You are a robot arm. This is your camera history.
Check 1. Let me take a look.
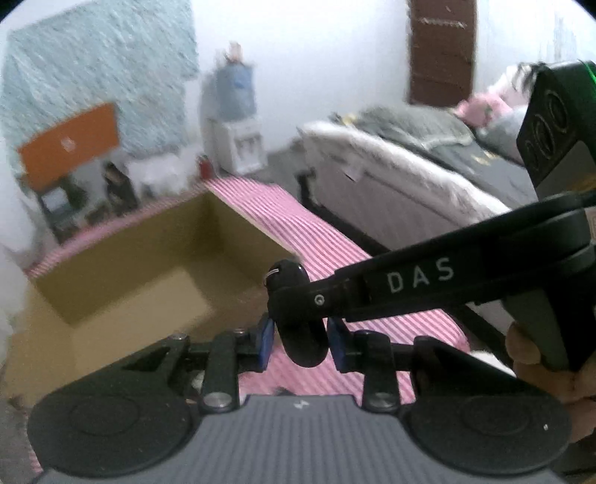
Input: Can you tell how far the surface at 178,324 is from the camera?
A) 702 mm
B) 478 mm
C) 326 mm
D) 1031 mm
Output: C)
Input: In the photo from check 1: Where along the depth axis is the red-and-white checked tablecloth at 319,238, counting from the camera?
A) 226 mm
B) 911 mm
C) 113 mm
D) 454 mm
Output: D)
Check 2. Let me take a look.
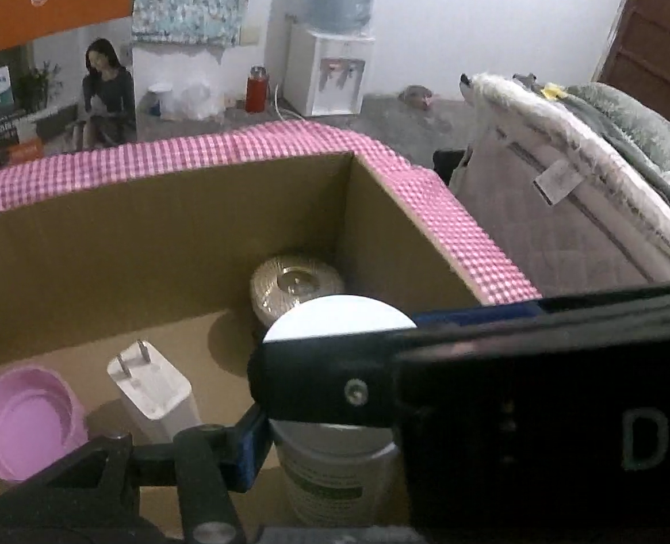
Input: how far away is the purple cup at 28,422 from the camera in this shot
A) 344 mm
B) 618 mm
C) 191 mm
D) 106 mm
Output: C)
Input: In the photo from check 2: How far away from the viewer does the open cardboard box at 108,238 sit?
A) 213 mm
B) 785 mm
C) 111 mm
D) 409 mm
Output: A)
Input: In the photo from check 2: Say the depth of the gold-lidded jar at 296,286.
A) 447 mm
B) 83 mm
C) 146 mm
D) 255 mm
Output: D)
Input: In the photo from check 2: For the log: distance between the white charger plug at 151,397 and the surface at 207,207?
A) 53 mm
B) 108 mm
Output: B)
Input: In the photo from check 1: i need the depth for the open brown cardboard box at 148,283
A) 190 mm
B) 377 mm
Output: B)
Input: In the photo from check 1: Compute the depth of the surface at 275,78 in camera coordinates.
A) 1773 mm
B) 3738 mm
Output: A)
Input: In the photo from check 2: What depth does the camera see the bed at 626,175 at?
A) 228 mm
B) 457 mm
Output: B)
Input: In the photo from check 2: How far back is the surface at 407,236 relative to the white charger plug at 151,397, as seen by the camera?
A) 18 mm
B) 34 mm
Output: B)
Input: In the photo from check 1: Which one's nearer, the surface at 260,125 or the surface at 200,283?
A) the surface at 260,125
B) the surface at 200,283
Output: B)
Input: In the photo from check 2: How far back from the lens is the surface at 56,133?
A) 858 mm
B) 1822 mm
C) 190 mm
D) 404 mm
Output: A)
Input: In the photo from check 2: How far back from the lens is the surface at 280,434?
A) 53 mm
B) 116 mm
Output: B)
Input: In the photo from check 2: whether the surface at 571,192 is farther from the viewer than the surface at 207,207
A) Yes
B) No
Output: A)
